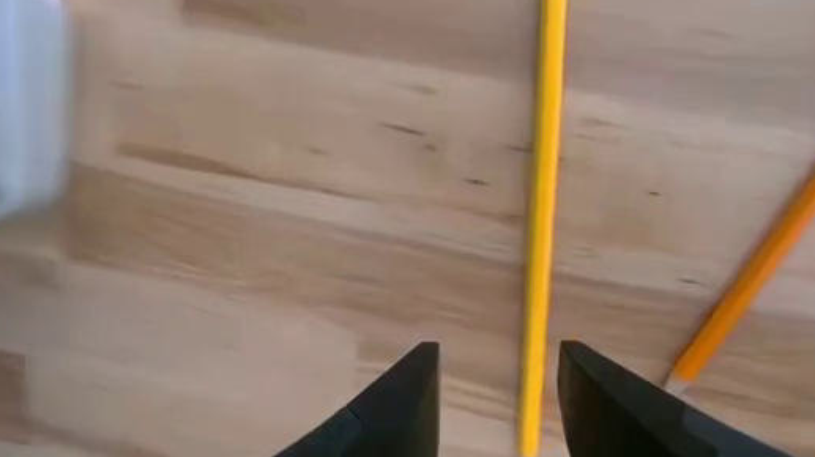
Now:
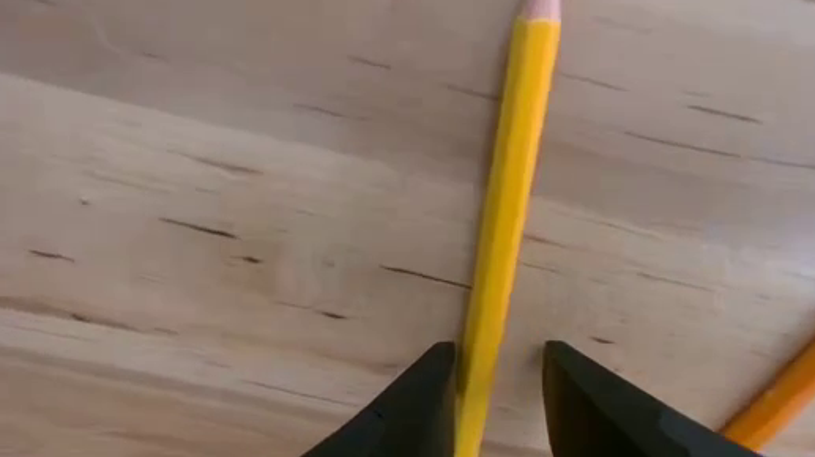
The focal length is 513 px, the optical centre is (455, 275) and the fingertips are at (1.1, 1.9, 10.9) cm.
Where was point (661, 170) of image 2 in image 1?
[676, 71]
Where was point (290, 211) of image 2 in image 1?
[454, 115]
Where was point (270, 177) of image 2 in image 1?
[441, 93]
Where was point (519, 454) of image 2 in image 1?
[595, 286]
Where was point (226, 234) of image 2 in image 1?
[417, 132]
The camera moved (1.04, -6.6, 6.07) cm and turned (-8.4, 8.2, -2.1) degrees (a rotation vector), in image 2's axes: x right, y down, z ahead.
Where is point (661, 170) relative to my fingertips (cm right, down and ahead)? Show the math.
Match in image 1: (676, 71)
Lens distortion: small
With the camera's turn undone = (676, 71) rotated by (8.4, -8.2, 2.1) degrees = (614, -1)
Disparity in y = -1 - 170 = -171 px
Pixels from centre = -1 - 275 = -276 px
Depth = (focal length * move down - pixels from centre * move ahead) / disparity = (513 * (-6.6) - (-276) * 6.07) / (-171) = (-3385.8 - (-1675.32)) / (-171) = -1710.48 / (-171) = 10.0 cm
Right of the camera = (x - centre x) * depth / focal length = (661 - 455) * 10.0 / 513 = 4.0 cm
Down from the camera = (y - centre y) * depth / focal length = (170 - 275) * 10.0 / 513 = -2.0 cm
Offset = (right, down, depth) - fingertips = (4.0, -2.0, 10.0) - (1.1, 1.9, 10.9) = (2.9, -3.9, -0.9) cm
If I closed now, would that point be between the fingertips? no
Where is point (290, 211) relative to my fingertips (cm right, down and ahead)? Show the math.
Match in image 1: (454, 115)
Lens distortion: small
With the camera's turn undone = (454, 115) rotated by (8.4, -8.2, 2.1) degrees = (385, 24)
Disparity in y = 24 - 211 = -187 px
Pixels from centre = 24 - 275 = -251 px
Depth = (focal length * move down - pixels from centre * move ahead) / disparity = (513 * (-6.6) - (-251) * 6.07) / (-187) = (-3385.8 - (-1523.57)) / (-187) = -1862.23 / (-187) = 10.0 cm
Right of the camera = (x - centre x) * depth / focal length = (290 - 455) * 10.0 / 513 = -3.2 cm
Down from the camera = (y - centre y) * depth / focal length = (211 - 275) * 10.0 / 513 = -1.2 cm
Offset = (right, down, depth) - fingertips = (-3.2, -1.2, 10.0) - (1.1, 1.9, 10.9) = (-4.3, -3.1, -0.9) cm
If I closed now, would that point be between the fingertips? no
